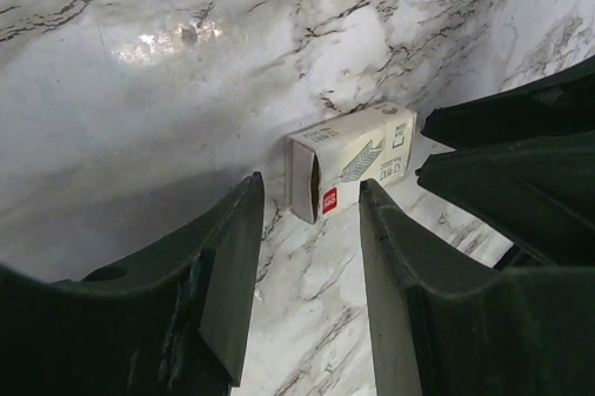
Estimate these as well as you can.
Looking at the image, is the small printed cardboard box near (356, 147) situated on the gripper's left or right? right
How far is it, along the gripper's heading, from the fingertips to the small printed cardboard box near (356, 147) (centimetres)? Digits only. 2.1
